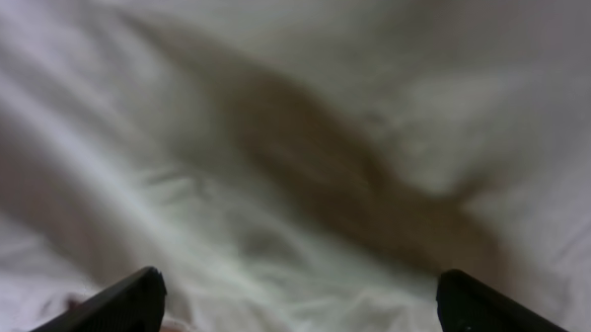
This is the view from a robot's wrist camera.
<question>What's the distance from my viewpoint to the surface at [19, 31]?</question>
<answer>12 centimetres</answer>
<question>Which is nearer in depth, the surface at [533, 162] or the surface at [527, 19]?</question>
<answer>the surface at [527, 19]</answer>
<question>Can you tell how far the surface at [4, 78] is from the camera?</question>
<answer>13 centimetres</answer>
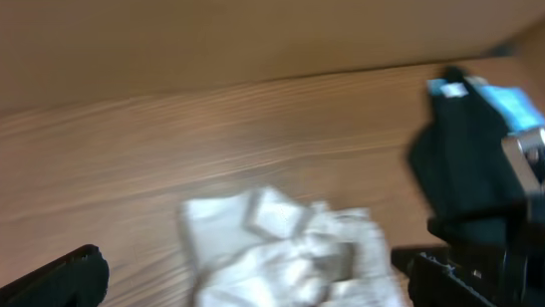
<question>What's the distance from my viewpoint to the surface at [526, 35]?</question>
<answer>75 centimetres</answer>
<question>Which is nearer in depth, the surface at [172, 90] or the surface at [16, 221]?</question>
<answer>the surface at [16, 221]</answer>
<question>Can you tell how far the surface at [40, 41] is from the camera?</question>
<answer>34 centimetres</answer>
